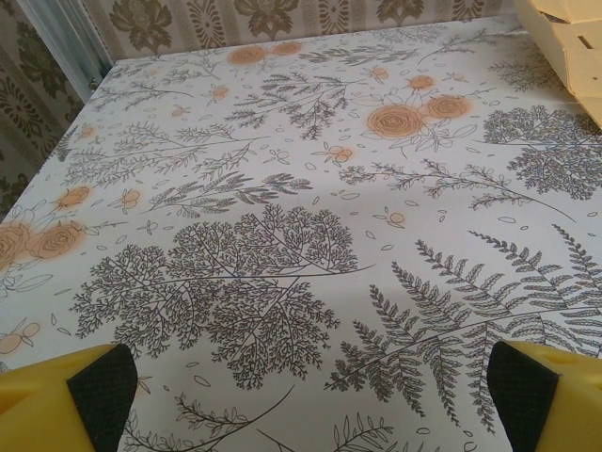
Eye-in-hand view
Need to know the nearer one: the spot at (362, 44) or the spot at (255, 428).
The spot at (255, 428)

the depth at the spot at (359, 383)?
6.1 in

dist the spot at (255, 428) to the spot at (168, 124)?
9.6 in

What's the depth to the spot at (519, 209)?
8.0 in

